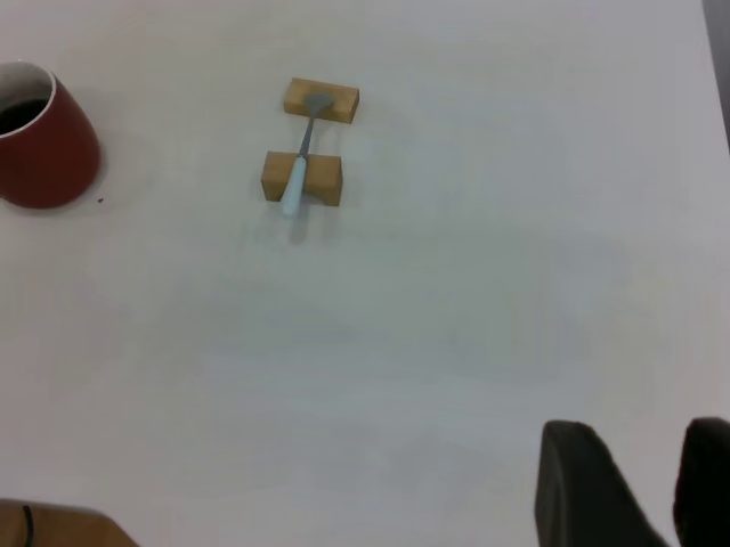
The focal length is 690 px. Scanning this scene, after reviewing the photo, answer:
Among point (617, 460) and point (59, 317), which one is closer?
point (617, 460)

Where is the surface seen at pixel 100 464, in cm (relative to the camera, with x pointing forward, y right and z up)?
(47.2, -17.4, -12.5)

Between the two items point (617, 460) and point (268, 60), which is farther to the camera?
point (268, 60)

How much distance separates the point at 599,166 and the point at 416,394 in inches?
10.22

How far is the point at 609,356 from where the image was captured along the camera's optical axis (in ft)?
1.656

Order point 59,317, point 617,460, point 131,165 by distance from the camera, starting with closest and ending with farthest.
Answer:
point 617,460
point 59,317
point 131,165

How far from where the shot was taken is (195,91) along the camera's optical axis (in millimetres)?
640

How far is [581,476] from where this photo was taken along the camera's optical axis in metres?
0.100

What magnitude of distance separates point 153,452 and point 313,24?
0.433 m

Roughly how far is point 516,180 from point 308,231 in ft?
0.590

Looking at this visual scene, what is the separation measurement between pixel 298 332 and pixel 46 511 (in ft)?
0.669

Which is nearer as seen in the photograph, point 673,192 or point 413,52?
point 673,192

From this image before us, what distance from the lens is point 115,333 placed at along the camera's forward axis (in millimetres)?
520

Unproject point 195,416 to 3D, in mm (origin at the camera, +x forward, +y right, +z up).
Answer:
(488, -114, -96)

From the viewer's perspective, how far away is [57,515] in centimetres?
45.7

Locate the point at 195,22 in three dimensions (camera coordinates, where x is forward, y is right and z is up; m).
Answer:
(0.685, -0.160, 0.253)

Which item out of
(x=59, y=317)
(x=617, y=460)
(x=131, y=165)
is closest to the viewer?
(x=617, y=460)

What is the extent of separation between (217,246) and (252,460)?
17.7 centimetres

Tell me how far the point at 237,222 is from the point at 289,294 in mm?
81

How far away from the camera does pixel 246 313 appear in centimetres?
52.6

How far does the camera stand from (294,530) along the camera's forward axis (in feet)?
1.473

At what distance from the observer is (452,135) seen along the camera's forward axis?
0.610 m

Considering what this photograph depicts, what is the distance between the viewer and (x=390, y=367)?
0.503 meters
